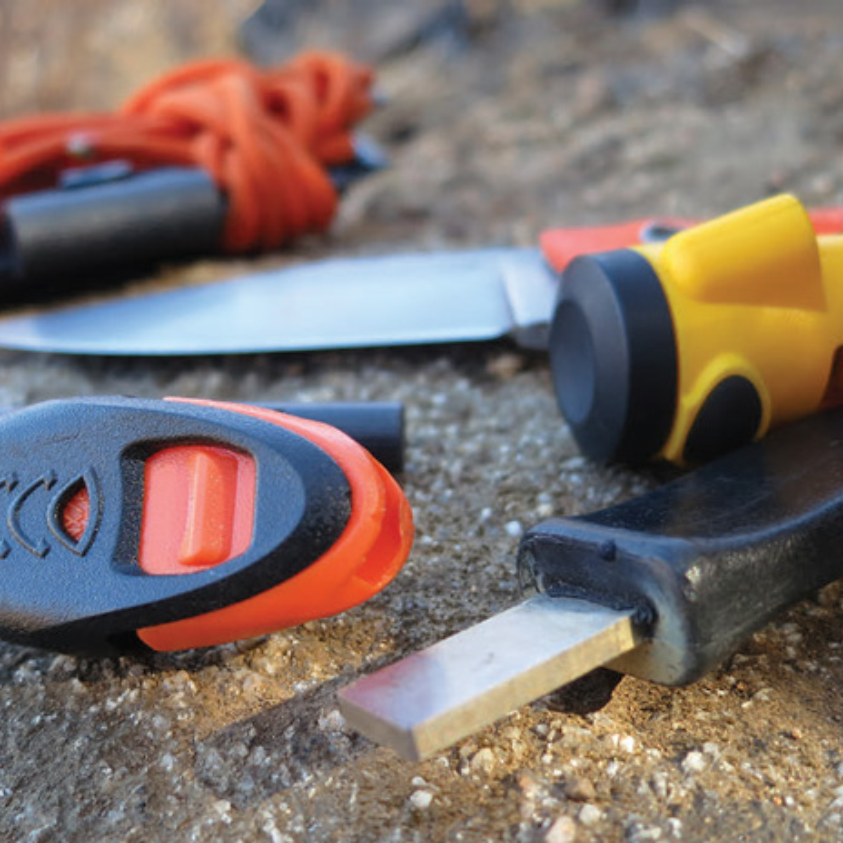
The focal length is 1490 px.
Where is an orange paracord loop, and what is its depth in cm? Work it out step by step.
Pixel: (218, 140)
Edges: (0, 144), (349, 137)
Apparent span = √((349 − 0)² + (144 − 137)²) = 349 px
Physical span ≈ 6.5 cm
Depth = focal length × physical span ÷ apparent span = 1490 × 6.5 ÷ 349 = 27.8 cm
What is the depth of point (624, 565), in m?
0.15
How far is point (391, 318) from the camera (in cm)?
22.9
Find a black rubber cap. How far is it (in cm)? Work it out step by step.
Pixel: (614, 357)
Edges: (605, 253), (624, 460)
Apparent span = √((624 − 605)² + (460 − 253)²) = 208 px
Physical span ≈ 2.4 cm
Depth = focal length × physical span ÷ apparent span = 1490 × 2.4 ÷ 208 = 17.2 cm
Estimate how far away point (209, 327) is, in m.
0.23
